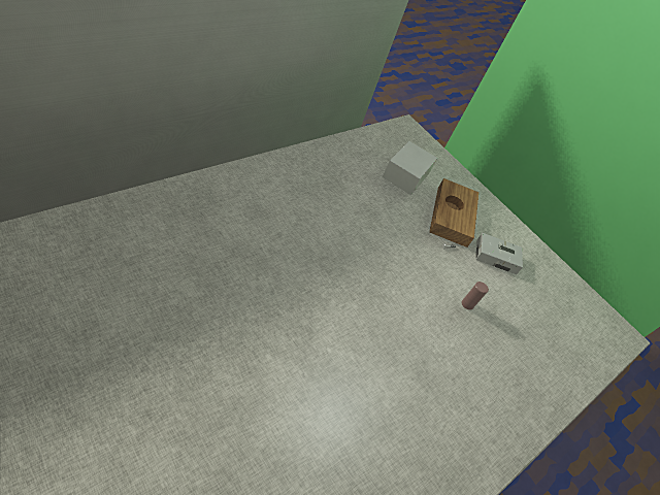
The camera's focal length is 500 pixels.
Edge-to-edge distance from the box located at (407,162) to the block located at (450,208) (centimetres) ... 3.5 centimetres
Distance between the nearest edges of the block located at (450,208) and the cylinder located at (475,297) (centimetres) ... 13.2 centimetres
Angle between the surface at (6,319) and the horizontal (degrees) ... 0°
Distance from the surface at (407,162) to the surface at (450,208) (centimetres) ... 13.3 centimetres
